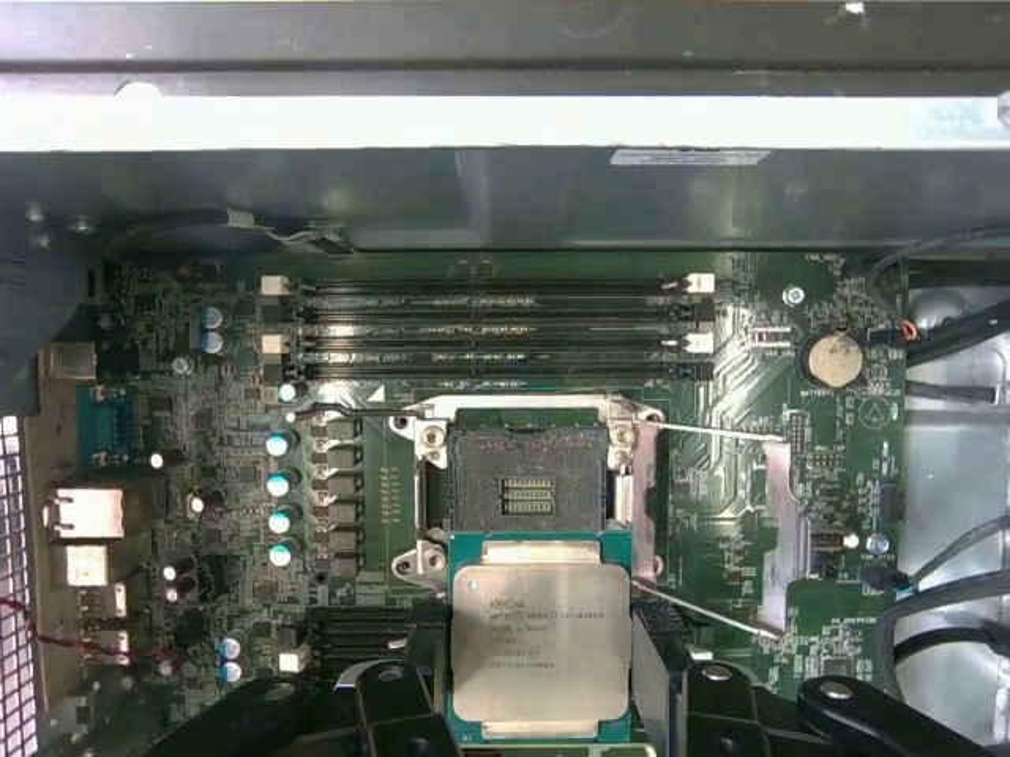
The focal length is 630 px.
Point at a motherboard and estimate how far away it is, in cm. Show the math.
Pixel: (531, 442)
Opposite edges: (61, 498), (902, 506)
Size in the image = sqrt((902 - 61)^2 + (506 - 498)^2) = 841 px
Real size: about 30.3 cm
Depth = focal length * real size / size in the image = 630 * 30.3 / 841 = 22.7 cm
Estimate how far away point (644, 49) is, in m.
0.081
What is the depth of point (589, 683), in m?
0.146
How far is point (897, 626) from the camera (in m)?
0.256
